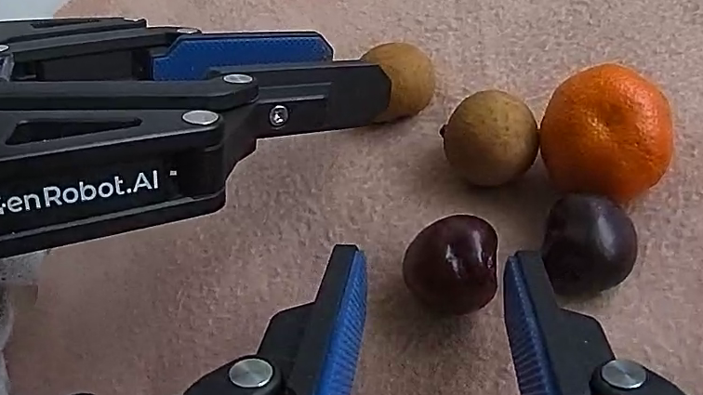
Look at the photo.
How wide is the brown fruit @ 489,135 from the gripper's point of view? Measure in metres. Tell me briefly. The width of the brown fruit @ 489,135 is 0.026 m.
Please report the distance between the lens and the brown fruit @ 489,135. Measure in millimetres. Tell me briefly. In camera coordinates, the brown fruit @ 489,135 has a depth of 150 mm.
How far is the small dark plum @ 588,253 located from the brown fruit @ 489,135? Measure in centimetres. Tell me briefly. Between the small dark plum @ 588,253 and the brown fruit @ 489,135, the distance is 4.1 cm.
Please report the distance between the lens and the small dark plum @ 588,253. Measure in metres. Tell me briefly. From the viewpoint of this photo, the small dark plum @ 588,253 is 0.127 m away.
